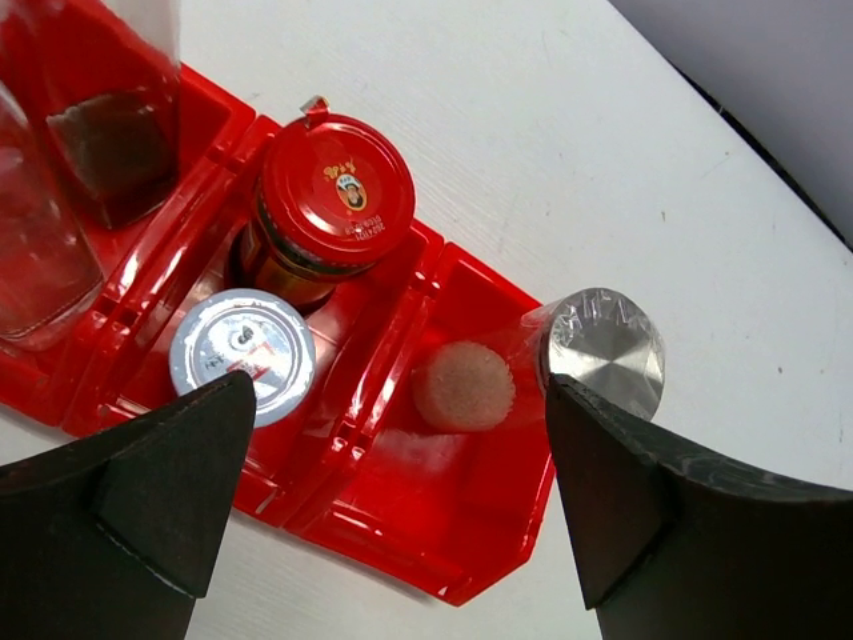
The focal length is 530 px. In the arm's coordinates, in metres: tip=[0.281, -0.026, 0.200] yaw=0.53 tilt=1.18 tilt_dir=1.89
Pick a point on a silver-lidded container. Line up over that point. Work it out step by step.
Silver-lidded container: at (247, 330)
Going straight down, the gripper lands at: (307, 409)
Gap right in the image ≈ -0.029 m
Gap up in the image ≈ 0.032 m
Image right, in the arm's axes = (cos(yaw), sin(yaw)) = (cos(0.53), sin(0.53)) = (0.863, 0.506)
Image up, in the arm's axes = (-sin(yaw), cos(yaw)) = (-0.506, 0.863)
Move = gap right × image right + gap up × image up = -0.029 × (0.863, 0.506) + 0.032 × (-0.506, 0.863) = (-0.041, 0.013) m
Target = tip + move = (0.281, -0.026) + (-0.041, 0.013) = (0.240, -0.013) m
Distance to move = √((-0.041)² + 0.013²) = 0.043 m
Already lined up (within 0.02 m)? 0.043 ≥ 0.02, so no
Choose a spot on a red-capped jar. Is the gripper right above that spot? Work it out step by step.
Red-capped jar: at (336, 187)
Going straight down, the gripper lands at: (307, 409)
Gap right in the image ≈ -0.006 m, after correcting for the viewing angle (in raw pixels, the point is right of the landing spot)
Gap up in the image ≈ 0.086 m
Image right, in the arm's axes = (cos(yaw), sin(yaw)) = (cos(0.53), sin(0.53)) = (0.863, 0.506)
Image up, in the arm's axes = (-sin(yaw), cos(yaw)) = (-0.506, 0.863)
Move = gap right × image right + gap up × image up = -0.006 × (0.863, 0.506) + 0.086 × (-0.506, 0.863) = (-0.049, 0.071) m
Target = tip + move = (0.281, -0.026) + (-0.049, 0.071) = (0.232, 0.045) m
Distance to move = √((-0.049)² + 0.071²) = 0.086 m
Lined up (within 0.02 m)? 0.086 ≥ 0.02, so no
